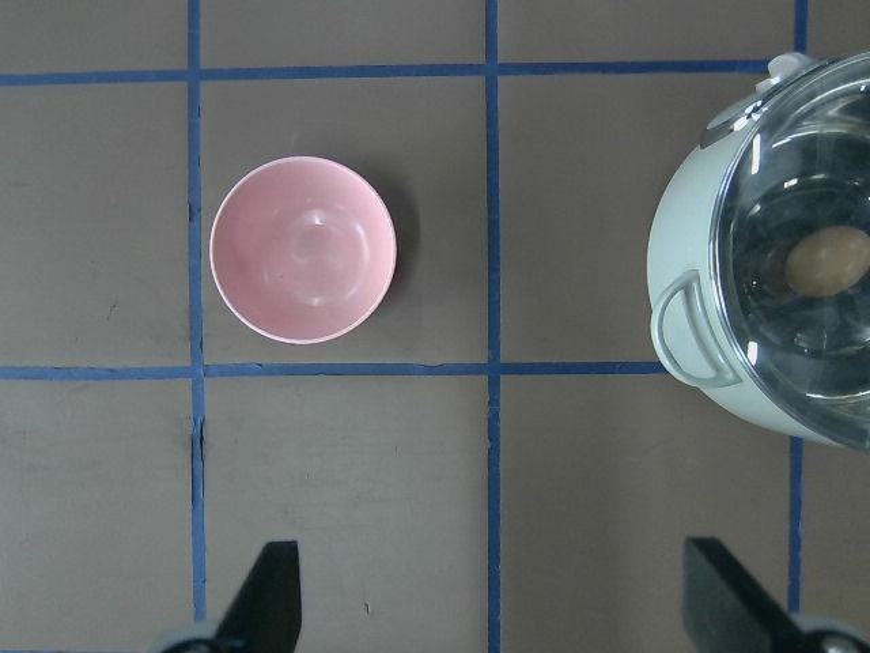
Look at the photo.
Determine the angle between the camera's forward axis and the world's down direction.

2°

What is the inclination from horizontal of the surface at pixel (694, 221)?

85°

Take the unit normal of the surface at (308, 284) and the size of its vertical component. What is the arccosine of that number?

2°

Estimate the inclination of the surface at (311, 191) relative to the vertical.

33°

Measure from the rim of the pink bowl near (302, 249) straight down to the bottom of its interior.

4.8 cm

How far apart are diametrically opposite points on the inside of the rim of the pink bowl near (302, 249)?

12.6 cm

